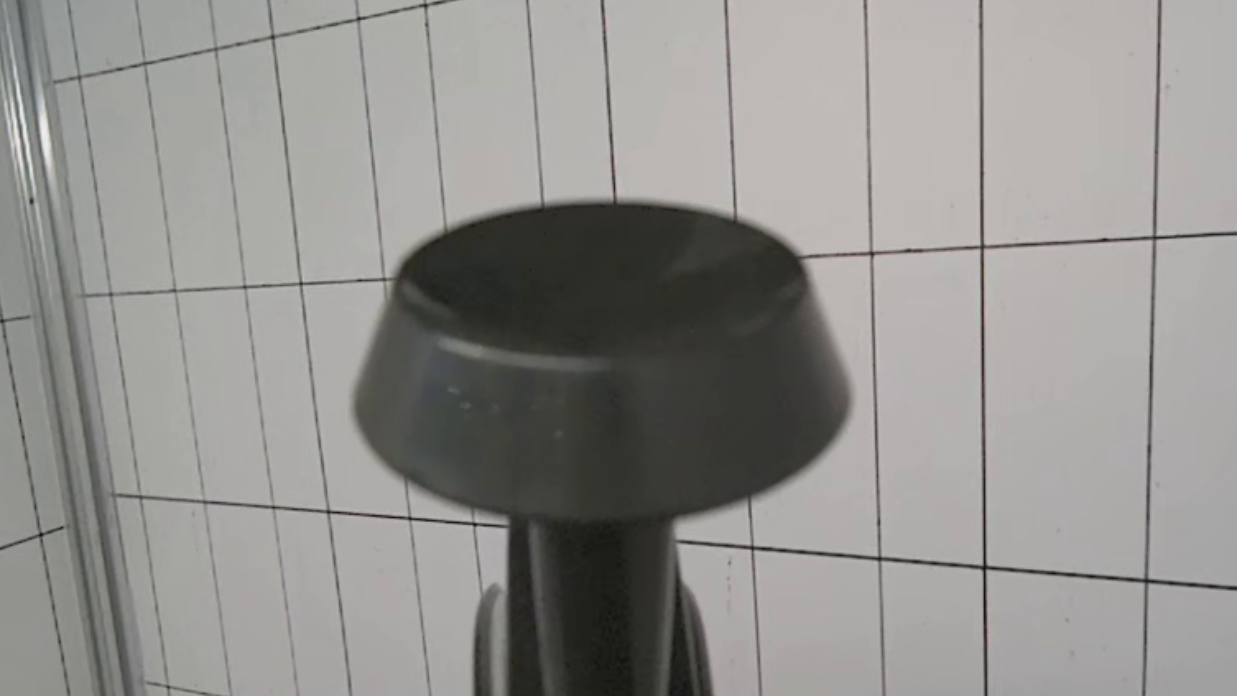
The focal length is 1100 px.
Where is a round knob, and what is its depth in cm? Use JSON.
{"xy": [597, 364], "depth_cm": 6.9}
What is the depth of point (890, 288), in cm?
59.2
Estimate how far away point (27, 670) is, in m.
0.93
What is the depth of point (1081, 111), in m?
0.53
